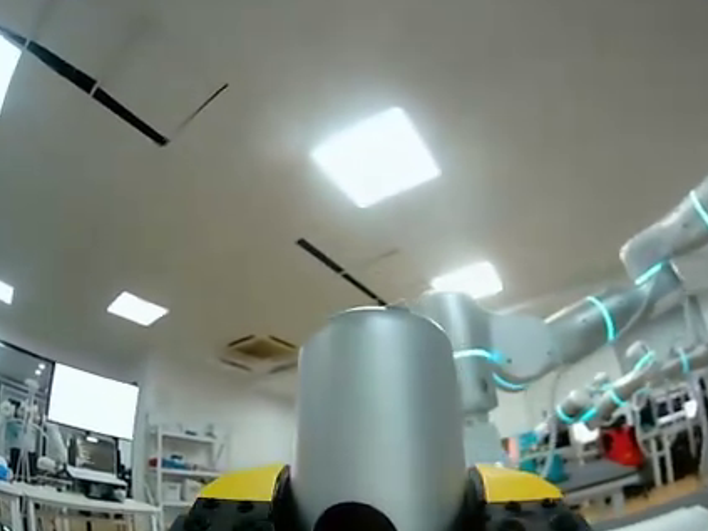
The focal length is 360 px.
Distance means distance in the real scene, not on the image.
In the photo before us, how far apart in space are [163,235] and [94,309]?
1819 millimetres

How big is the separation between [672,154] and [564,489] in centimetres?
258.1

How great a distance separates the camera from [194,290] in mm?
3194

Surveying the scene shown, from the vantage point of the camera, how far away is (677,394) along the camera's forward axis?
308.9 cm

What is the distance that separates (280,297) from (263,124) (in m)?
1.91

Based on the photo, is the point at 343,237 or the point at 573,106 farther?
the point at 343,237

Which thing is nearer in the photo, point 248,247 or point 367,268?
point 248,247

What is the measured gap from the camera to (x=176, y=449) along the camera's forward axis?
4.01 m

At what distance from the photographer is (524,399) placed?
445.8cm

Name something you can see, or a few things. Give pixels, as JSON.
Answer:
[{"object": "probe", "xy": [369, 402]}]

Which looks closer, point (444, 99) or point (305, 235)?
point (444, 99)

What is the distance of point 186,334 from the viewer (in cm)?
393.5

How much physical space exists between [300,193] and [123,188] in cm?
128.1

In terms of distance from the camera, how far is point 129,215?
2272 mm

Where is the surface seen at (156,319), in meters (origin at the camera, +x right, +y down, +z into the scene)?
(-2.265, 0.530, 3.571)

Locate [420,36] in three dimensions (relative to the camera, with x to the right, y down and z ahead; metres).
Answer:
(0.292, -1.147, 1.464)

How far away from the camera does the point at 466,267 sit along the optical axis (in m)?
3.13

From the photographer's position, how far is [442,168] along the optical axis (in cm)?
219.8
